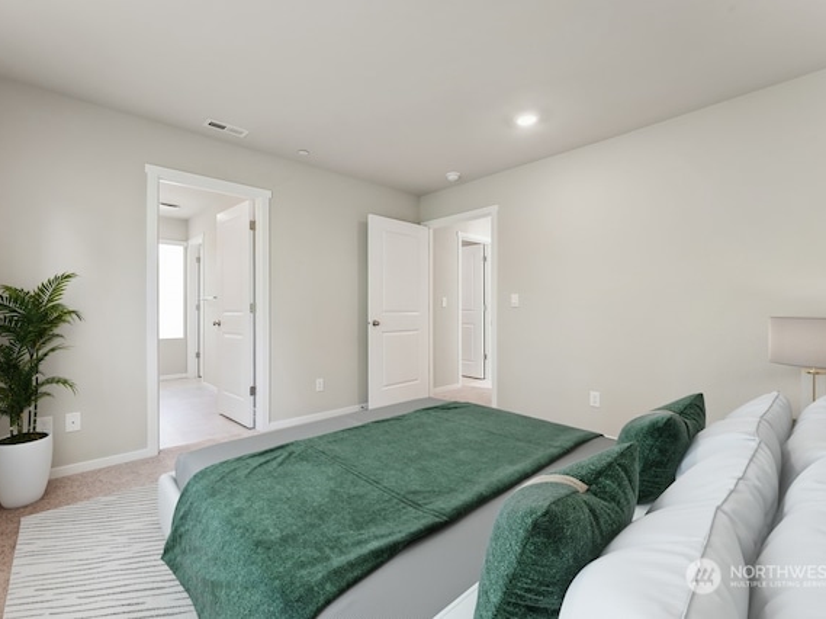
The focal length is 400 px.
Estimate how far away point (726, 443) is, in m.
1.07
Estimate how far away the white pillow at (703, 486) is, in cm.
80.2
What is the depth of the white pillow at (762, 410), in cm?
127.3
